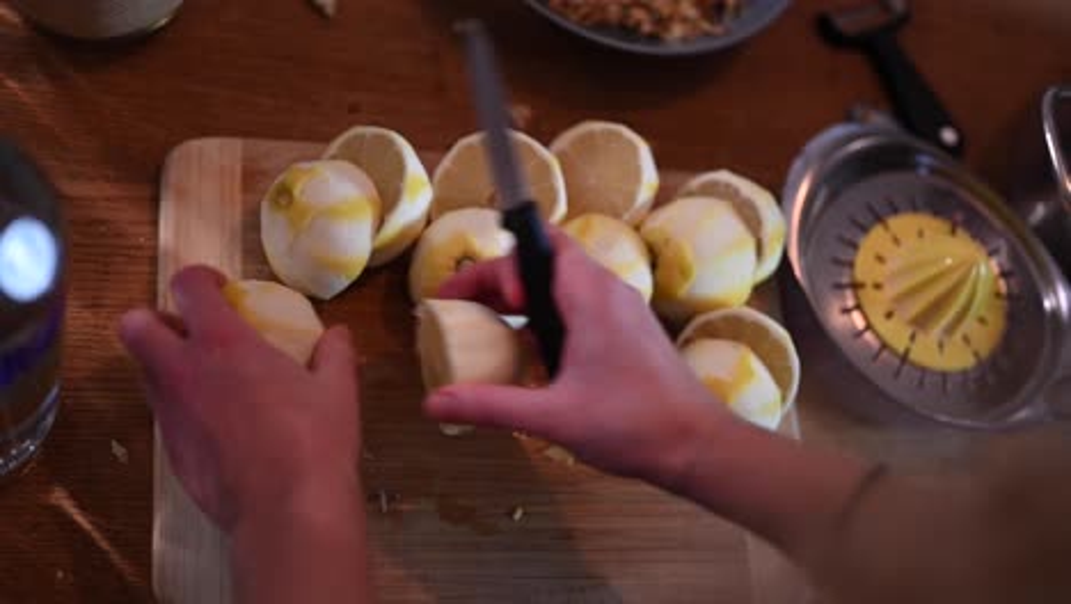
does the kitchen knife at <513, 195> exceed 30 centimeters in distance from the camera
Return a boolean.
true
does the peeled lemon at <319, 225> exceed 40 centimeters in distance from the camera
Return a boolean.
true
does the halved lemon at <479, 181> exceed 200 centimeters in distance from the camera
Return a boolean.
false
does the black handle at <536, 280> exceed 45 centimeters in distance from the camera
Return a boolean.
true
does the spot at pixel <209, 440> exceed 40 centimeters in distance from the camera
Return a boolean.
true
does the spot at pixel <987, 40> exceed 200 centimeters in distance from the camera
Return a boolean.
false
